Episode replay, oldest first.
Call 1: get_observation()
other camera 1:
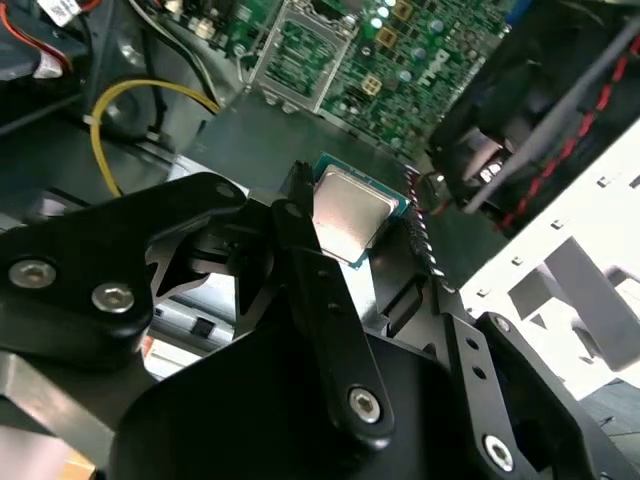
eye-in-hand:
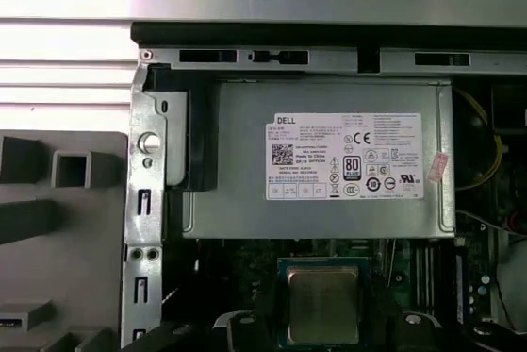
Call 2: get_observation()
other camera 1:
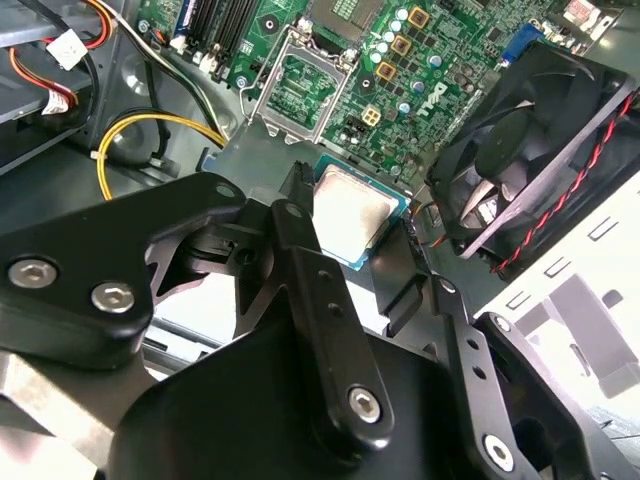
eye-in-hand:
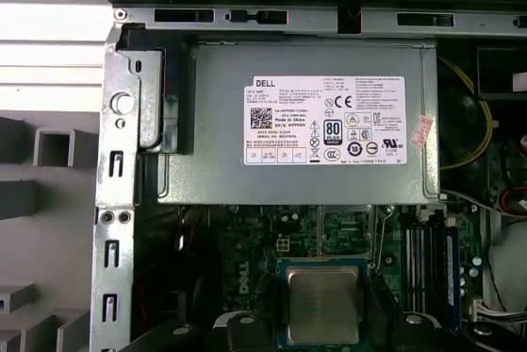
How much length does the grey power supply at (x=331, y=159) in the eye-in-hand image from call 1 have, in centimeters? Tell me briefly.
It's about 11.6 cm long.
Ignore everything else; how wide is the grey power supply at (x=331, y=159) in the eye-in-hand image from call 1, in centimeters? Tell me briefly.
I'd put it at 7.8 cm.
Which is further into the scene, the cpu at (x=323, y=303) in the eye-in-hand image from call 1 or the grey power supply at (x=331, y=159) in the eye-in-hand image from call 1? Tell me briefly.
The grey power supply.
